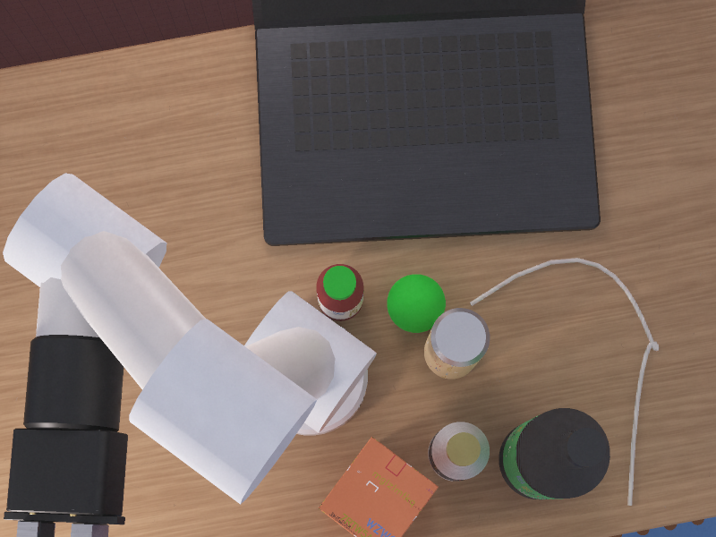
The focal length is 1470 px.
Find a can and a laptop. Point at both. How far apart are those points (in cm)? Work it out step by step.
Can: pixel (456, 343), depth ≈ 130.6 cm
Laptop: pixel (423, 119), depth ≈ 146.3 cm
Gap across the image ≈ 21.6 cm
Depth gap = 146.3 - 130.6 = 15.7 cm
Distance = √(gap across the image² + depth gap²) = √(21.6² + 15.7²) = 26.7 cm
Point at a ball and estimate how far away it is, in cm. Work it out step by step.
Pixel: (415, 302)
Opposite edges: (397, 326), (433, 279)
Size in pixels = √((433 - 397)² + (326 - 279)²) = 59 px
Real size ≈ 5.6 cm
Depth = focal length × real size / size in pixels = 1470 × 5.6 / 59 = 139.5 cm
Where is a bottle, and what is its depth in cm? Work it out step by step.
Pixel: (340, 292)
Opposite edges: (317, 292), (362, 292)
Size in pixels = 362 - 317 = 45 px
Real size ≈ 4.2 cm
Depth = focal length × real size / size in pixels = 1470 × 4.2 / 45 = 137.2 cm
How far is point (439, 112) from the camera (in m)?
1.465
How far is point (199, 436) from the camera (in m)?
0.941
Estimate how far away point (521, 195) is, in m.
1.452
